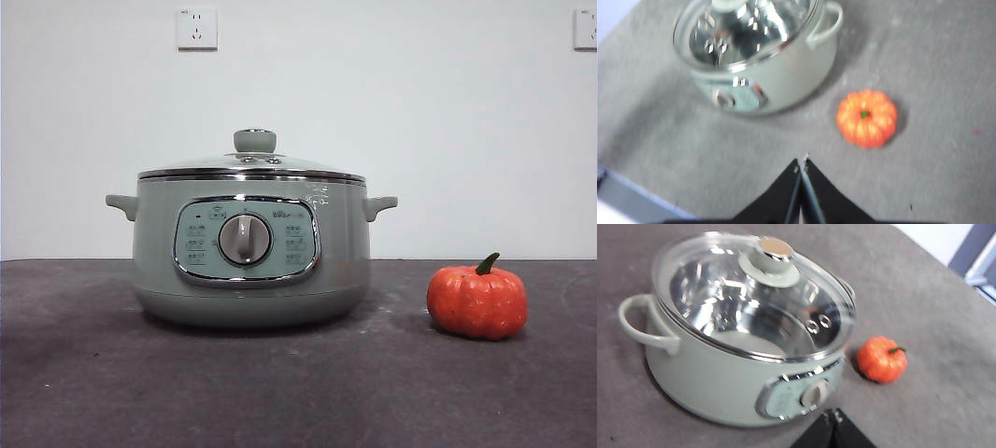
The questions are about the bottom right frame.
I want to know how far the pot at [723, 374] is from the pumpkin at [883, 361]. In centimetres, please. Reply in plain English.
The vector from the pot at [723, 374] to the pumpkin at [883, 361] has a length of 28.1 cm.
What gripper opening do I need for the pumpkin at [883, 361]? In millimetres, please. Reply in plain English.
The width across the pumpkin at [883, 361] works out to 82 mm.
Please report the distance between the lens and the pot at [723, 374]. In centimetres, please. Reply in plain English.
The z-distance from the camera to the pot at [723, 374] is 33.7 cm.
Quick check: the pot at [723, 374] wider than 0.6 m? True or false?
false
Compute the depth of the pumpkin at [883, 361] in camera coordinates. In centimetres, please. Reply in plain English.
The pumpkin at [883, 361] appears at a camera distance of 54.4 cm.
